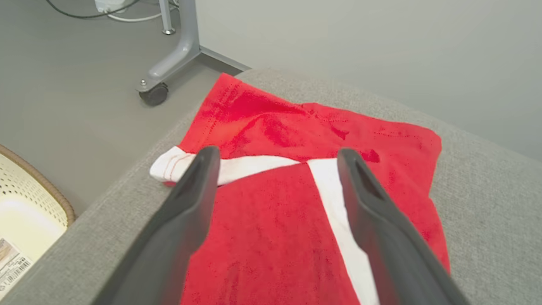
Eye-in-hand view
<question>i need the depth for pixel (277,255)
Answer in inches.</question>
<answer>About 6.9 inches</answer>
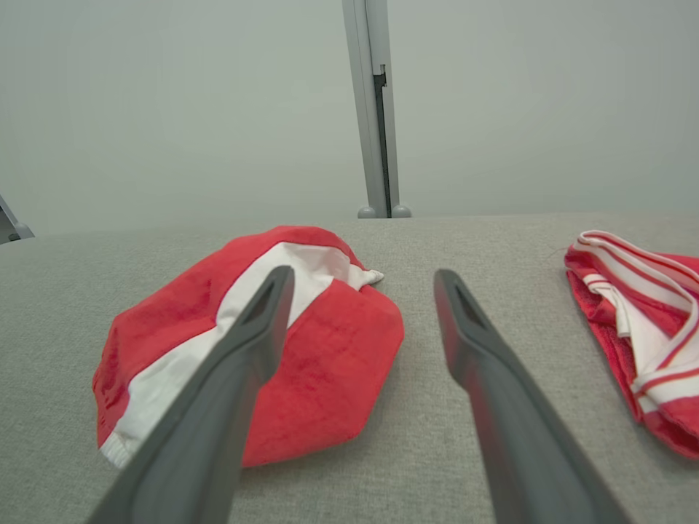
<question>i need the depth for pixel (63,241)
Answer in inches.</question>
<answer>About 20.8 inches</answer>
